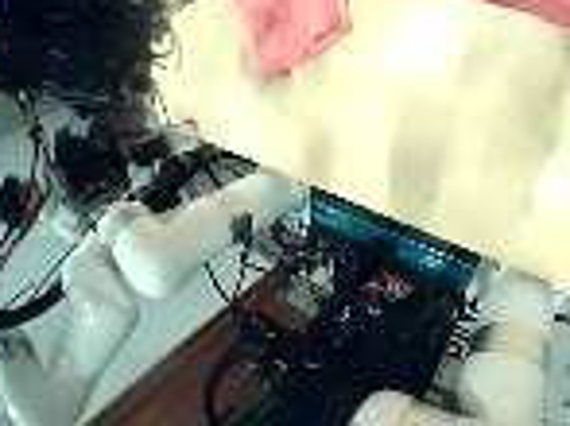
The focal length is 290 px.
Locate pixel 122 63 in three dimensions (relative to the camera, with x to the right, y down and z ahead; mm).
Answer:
(-147, -122, 228)

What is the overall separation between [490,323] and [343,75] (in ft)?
1.143

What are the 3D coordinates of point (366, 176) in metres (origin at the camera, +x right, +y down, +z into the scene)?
(0.109, -0.051, 0.387)

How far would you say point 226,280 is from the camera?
2.019 m

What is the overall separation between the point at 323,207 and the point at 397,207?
189mm

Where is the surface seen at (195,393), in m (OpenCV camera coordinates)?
(-0.511, 0.920, 1.411)

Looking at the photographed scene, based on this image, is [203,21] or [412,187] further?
[203,21]

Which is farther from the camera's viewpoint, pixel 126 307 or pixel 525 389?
pixel 126 307

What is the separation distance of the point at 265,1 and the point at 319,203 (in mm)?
348

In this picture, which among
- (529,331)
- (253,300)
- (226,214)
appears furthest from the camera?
(253,300)

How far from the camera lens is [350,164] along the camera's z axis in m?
0.396

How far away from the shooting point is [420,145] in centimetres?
30.7

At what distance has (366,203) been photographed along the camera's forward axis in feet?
1.338

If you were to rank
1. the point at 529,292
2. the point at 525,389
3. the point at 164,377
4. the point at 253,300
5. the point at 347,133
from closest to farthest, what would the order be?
the point at 525,389 → the point at 529,292 → the point at 347,133 → the point at 164,377 → the point at 253,300

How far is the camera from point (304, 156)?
457 millimetres

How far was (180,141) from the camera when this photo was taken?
302 millimetres

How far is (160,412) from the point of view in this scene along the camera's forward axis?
1.320 meters

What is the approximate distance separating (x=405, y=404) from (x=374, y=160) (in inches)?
11.19

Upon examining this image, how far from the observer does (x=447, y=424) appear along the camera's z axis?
0.181 meters

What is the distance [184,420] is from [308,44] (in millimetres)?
1662

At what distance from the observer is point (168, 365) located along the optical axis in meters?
1.526

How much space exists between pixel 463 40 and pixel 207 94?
0.483 meters

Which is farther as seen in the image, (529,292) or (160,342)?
(160,342)
